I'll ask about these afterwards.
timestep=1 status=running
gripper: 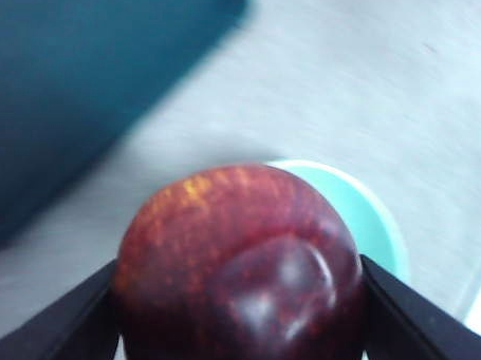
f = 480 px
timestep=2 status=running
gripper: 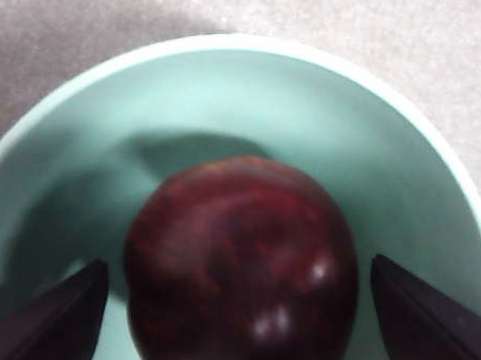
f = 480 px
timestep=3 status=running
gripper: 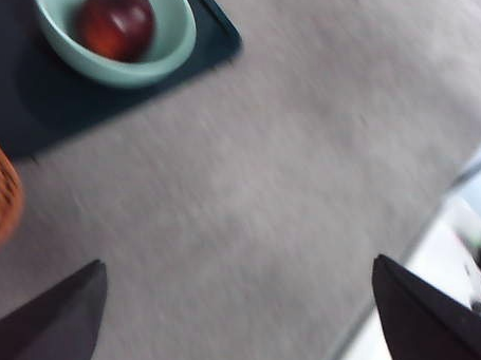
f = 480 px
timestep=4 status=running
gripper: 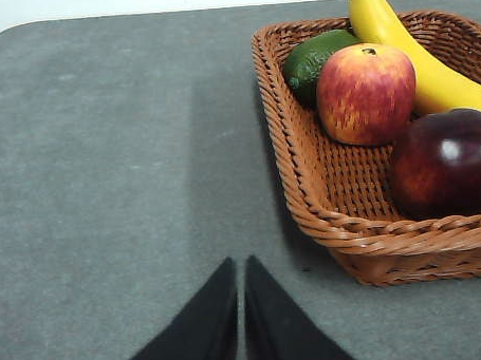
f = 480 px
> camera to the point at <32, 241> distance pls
308 mm
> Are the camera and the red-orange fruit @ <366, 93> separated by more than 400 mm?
no
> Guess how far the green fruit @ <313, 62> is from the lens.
377 mm
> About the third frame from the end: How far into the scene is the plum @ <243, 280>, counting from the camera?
98 mm
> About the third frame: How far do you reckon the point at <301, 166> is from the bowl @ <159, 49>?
174 mm
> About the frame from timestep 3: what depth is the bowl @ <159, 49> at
406 mm
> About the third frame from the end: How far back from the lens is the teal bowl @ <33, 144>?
105 mm
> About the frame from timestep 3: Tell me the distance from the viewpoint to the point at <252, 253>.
403 mm
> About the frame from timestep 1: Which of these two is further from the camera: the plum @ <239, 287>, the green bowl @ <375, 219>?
the green bowl
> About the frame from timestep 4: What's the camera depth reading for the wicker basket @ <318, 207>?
225 mm
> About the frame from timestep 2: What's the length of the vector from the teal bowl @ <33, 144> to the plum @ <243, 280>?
54 mm
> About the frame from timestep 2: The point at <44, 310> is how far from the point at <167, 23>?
99 mm
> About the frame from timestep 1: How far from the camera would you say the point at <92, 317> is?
100 mm
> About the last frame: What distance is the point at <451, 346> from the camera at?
235 mm
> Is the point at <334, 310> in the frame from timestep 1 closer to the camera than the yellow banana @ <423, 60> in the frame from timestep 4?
yes
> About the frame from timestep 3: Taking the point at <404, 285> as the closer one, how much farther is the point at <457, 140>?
511 mm
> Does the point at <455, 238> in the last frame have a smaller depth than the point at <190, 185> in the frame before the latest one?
yes
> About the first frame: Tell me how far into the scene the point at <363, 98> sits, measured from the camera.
373 mm
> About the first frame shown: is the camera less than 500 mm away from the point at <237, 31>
yes
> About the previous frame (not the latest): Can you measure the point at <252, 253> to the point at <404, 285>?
303 mm
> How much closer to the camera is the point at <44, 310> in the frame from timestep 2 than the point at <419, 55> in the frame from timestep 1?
302 mm
